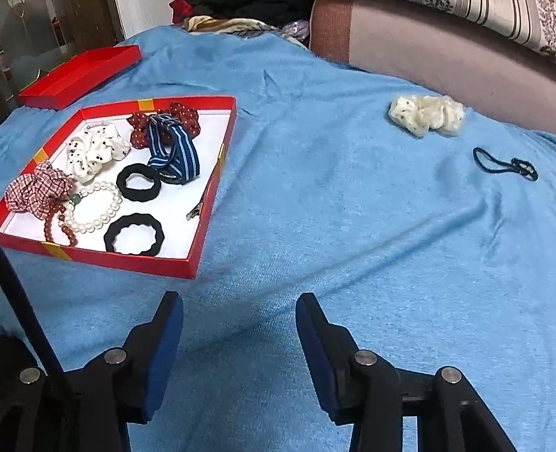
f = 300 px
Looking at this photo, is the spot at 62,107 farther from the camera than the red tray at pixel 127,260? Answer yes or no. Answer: Yes.
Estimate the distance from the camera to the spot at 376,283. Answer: It's roughly 23.8 cm from the lens.
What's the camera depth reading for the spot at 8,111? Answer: Depth: 62.4 cm.
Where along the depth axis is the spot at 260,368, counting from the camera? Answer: Approximately 18.9 cm.
